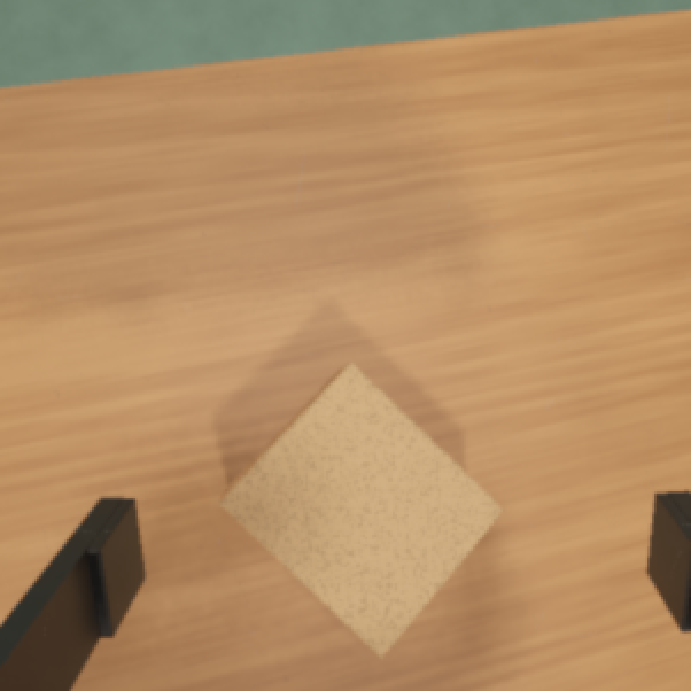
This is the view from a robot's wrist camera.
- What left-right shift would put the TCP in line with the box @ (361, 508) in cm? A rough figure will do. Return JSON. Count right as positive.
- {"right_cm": -1}
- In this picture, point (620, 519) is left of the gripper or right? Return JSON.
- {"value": "right"}
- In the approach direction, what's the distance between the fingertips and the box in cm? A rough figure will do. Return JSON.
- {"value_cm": 6}
